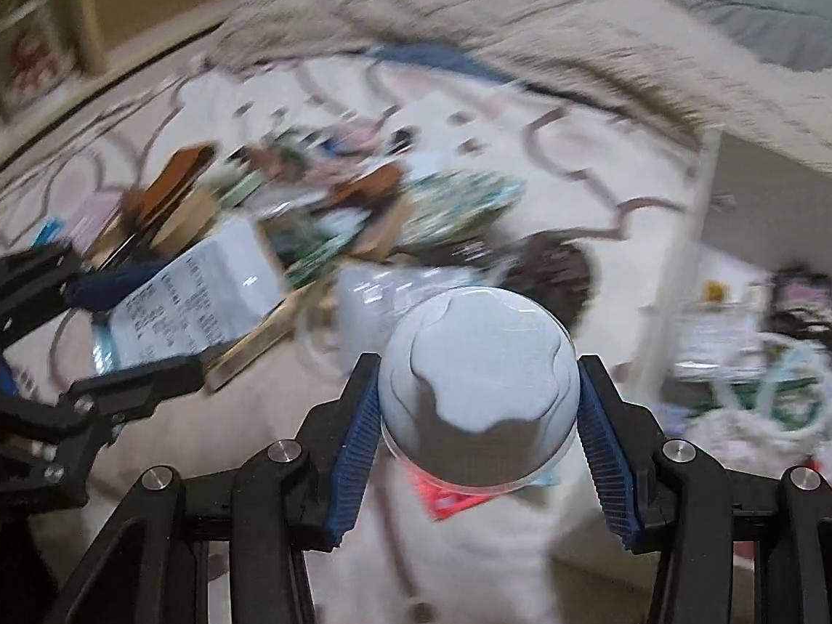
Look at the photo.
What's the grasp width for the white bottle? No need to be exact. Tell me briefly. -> Something like 0.05m.
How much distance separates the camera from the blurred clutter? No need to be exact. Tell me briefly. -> Approximately 0.34m.
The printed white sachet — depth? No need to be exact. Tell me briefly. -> 0.15m from the camera.
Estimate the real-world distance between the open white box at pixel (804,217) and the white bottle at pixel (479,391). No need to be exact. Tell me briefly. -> 0.33m
